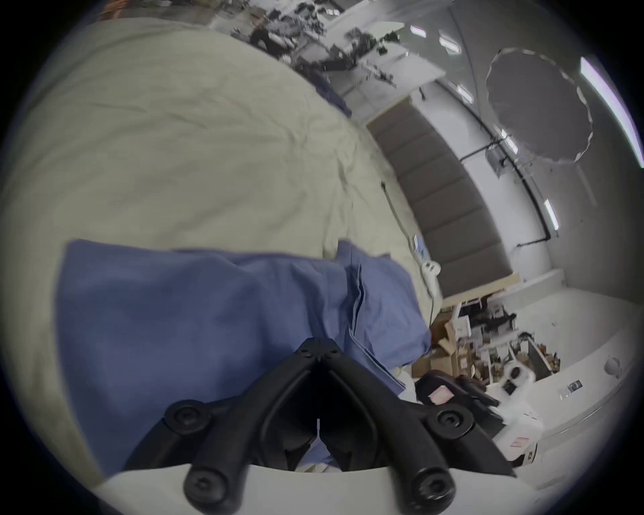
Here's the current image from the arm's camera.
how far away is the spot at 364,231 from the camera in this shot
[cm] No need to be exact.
roughly 34 cm

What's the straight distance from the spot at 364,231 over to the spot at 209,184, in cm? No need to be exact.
roughly 27 cm

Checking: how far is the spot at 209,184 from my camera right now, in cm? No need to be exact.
roughly 15 cm

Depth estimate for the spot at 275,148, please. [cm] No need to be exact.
roughly 24 cm

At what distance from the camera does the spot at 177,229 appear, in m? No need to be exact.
roughly 0.11 m

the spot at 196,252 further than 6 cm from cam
yes

